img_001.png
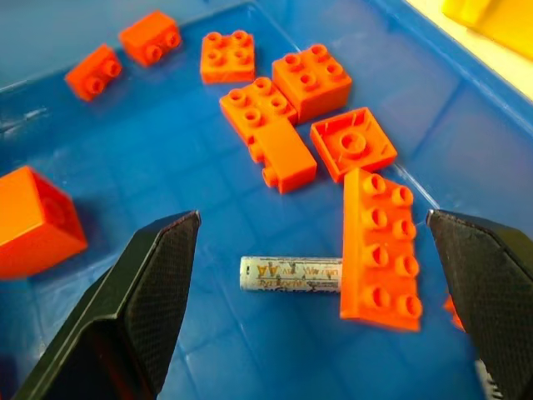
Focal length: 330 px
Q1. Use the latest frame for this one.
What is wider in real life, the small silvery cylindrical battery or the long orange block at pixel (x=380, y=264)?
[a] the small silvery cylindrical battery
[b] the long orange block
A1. [b] the long orange block

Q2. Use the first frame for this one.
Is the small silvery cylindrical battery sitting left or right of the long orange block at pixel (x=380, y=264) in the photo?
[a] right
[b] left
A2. [b] left

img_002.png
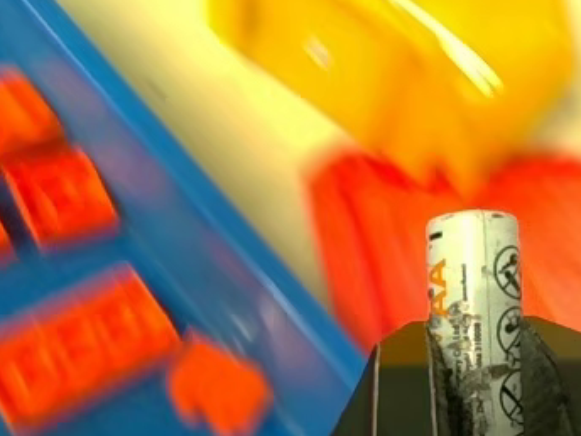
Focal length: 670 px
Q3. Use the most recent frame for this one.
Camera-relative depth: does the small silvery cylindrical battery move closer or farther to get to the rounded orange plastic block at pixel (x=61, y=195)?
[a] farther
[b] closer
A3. [a] farther

